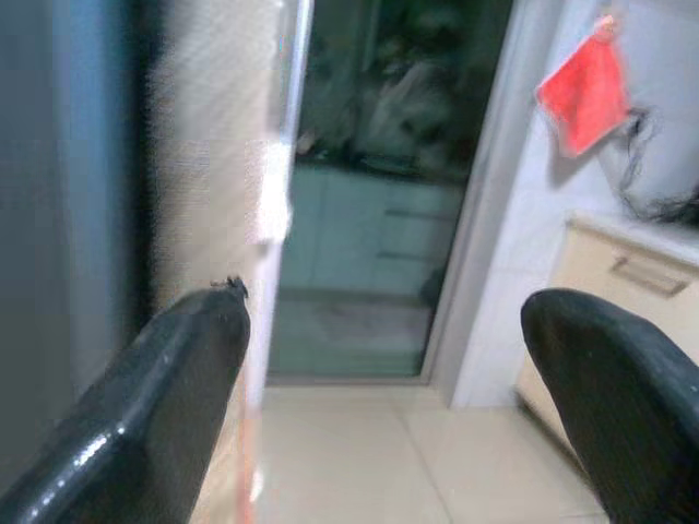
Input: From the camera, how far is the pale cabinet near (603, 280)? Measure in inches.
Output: 42.8
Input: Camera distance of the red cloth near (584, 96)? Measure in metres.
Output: 0.991
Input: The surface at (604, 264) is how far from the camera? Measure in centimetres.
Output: 108.1
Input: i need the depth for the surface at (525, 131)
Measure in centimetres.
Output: 106.5
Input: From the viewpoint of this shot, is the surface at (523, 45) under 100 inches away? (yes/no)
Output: yes
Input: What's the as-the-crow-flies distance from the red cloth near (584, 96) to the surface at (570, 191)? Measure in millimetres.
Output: 237
